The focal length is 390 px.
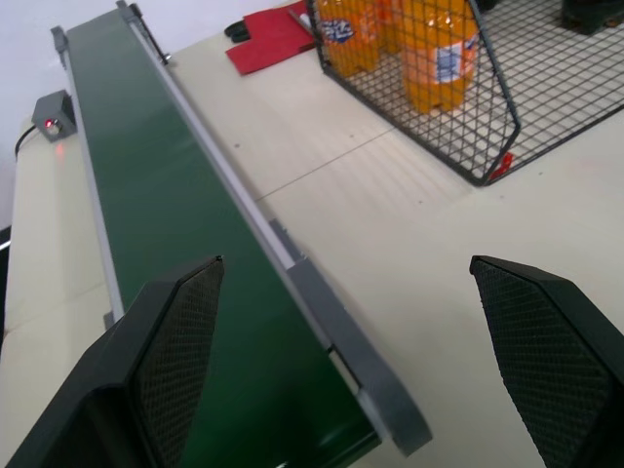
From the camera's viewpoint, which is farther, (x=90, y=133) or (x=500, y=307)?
(x=90, y=133)

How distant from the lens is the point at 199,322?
84mm

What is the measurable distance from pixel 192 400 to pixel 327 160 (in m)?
0.288

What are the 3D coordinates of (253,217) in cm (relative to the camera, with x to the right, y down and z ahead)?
(-3.2, -1.0, 21.2)

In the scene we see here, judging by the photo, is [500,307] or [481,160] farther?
[481,160]

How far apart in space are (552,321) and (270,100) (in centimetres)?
40.8

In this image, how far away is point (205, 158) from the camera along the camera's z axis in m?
0.259

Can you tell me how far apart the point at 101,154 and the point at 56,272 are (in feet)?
0.412

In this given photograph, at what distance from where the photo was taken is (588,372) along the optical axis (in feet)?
0.203

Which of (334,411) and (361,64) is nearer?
(334,411)

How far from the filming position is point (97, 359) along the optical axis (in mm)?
61

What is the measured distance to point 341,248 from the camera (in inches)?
10.92

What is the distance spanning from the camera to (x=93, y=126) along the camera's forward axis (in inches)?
13.08

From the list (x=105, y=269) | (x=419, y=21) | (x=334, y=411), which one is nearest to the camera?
(x=334, y=411)

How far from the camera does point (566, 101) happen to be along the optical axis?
313 millimetres

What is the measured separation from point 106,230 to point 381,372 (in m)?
0.183

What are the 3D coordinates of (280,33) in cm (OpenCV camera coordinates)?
(-4.3, -28.3, 53.3)

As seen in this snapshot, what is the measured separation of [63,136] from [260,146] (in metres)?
0.312

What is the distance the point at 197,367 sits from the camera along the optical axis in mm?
81

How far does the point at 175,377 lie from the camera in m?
0.070

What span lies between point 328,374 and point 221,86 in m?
0.432

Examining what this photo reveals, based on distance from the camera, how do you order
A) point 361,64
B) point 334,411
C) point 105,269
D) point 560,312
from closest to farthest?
point 560,312
point 334,411
point 105,269
point 361,64

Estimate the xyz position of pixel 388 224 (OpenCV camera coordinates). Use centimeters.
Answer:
(5.6, -0.8, 28.1)
